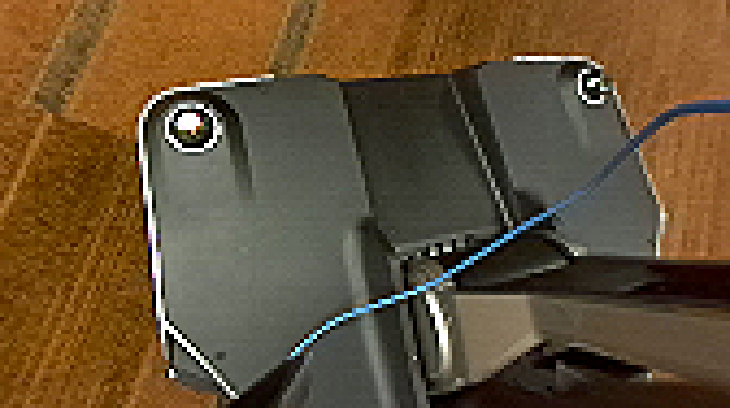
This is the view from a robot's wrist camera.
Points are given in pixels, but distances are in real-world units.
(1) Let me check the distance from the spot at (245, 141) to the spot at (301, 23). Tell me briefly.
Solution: Around 44.3 cm.
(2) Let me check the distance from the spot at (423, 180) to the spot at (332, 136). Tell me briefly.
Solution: Around 13.3 cm.
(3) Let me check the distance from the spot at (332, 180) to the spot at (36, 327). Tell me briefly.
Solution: Around 52.7 cm.
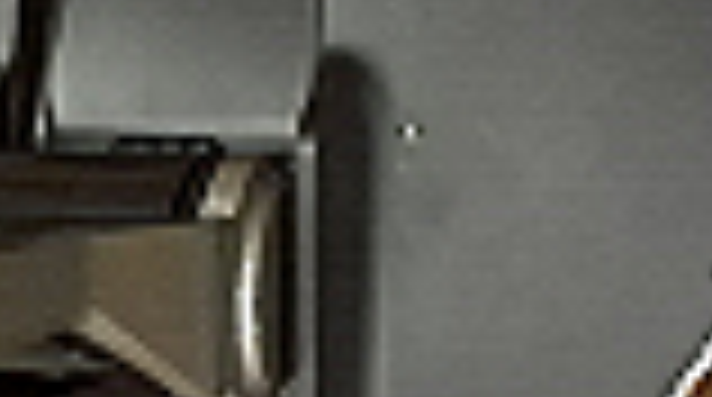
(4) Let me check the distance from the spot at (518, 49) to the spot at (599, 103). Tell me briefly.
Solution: Around 4.5 cm.
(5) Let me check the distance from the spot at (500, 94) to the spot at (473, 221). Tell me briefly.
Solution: Around 6.2 cm.
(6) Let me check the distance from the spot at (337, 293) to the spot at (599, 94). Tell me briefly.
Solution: Around 15.5 cm.
